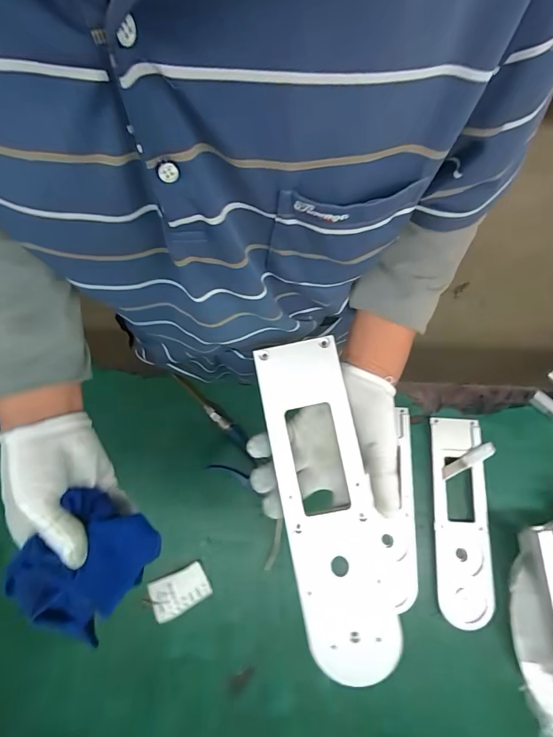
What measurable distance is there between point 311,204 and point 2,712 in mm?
803

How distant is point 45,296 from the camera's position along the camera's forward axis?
1.111ft

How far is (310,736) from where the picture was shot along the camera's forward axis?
0.51 metres

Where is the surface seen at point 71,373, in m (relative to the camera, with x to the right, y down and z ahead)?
(-0.196, 0.004, 0.353)

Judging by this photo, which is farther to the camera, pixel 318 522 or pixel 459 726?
pixel 459 726

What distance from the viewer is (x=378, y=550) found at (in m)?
0.33

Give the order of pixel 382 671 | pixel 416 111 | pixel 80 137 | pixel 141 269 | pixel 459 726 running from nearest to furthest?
pixel 80 137 → pixel 416 111 → pixel 141 269 → pixel 382 671 → pixel 459 726

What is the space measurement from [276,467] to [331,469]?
5.8 centimetres

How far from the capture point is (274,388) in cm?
36.0

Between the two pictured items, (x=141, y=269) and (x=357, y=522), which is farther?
(x=357, y=522)

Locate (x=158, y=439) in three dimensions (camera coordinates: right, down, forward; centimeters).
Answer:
(-21.3, 12.9, 66.7)

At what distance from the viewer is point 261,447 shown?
35.5 cm

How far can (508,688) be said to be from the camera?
505mm

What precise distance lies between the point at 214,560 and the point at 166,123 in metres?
0.56

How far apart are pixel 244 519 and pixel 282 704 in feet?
0.81

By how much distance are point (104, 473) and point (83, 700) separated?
1.241 feet

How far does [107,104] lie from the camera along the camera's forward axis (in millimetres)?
163

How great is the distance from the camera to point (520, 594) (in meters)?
0.54

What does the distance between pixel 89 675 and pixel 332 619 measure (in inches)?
15.95

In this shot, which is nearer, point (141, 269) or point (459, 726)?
point (141, 269)

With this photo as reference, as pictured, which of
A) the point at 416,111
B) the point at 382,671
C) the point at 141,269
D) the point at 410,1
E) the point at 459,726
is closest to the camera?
the point at 410,1

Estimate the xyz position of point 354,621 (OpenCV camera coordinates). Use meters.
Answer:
(0.069, 0.224, 0.327)

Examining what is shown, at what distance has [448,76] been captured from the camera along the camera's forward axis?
0.19 meters
